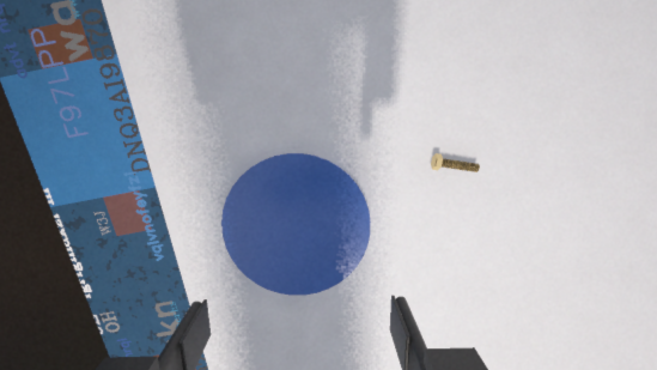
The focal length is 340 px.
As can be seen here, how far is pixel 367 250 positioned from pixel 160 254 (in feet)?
0.48

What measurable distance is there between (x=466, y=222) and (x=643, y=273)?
0.456ft

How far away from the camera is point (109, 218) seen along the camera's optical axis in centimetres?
23.0

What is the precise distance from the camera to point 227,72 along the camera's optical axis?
21.2 cm

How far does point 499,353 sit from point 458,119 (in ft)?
0.60

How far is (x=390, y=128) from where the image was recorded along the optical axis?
220mm

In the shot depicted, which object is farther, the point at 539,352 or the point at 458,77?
the point at 539,352

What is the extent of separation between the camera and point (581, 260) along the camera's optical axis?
0.24 meters

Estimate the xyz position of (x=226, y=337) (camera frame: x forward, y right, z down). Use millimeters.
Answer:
(249, -76, 114)

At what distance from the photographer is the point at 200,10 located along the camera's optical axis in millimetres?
204

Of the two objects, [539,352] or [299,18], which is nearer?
[299,18]

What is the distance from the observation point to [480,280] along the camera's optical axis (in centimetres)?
24.3

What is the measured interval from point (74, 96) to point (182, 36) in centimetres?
7.9

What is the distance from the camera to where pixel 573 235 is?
237mm

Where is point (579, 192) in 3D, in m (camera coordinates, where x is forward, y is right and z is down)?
(0.230, 0.171, 0.005)

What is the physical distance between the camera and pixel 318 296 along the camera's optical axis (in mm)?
244

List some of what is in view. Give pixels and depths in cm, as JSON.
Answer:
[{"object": "coaster", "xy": [296, 224], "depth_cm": 22.8}, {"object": "bolt", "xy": [452, 164], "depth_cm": 21.8}]
